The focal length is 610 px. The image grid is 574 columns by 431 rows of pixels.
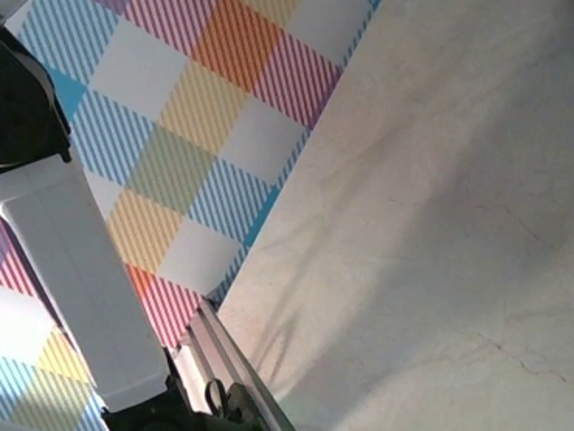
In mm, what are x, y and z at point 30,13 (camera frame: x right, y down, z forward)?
(-277, -217, 669)

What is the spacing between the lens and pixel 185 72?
0.741 m

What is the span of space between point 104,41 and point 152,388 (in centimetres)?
42.6

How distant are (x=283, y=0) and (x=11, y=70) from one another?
1.559ft

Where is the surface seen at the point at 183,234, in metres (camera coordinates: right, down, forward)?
(-0.133, 0.026, 0.789)

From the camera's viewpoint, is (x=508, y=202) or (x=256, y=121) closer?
(x=508, y=202)

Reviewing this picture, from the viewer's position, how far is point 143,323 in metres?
0.436

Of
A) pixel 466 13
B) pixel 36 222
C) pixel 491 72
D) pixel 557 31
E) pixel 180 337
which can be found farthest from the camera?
pixel 180 337

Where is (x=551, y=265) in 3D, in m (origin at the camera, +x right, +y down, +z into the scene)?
(0.158, 0.030, 0.365)

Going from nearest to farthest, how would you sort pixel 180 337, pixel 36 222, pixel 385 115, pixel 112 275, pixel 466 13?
pixel 36 222 < pixel 112 275 < pixel 466 13 < pixel 385 115 < pixel 180 337

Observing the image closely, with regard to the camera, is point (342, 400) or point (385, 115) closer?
point (342, 400)

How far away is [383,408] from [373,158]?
0.850 ft

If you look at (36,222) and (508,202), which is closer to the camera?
(36,222)

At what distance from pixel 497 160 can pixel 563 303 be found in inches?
5.36

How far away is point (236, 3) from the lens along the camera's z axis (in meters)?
0.744

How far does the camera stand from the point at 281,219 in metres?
0.715

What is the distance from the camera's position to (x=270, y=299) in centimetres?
65.0

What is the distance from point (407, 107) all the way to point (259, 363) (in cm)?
28.9

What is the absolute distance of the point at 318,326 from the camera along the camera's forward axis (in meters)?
0.550

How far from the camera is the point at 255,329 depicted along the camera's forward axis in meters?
0.653

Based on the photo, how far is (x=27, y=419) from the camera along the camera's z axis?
0.776 meters

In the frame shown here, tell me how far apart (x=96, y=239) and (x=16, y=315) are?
0.407 m

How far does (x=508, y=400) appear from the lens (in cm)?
34.5
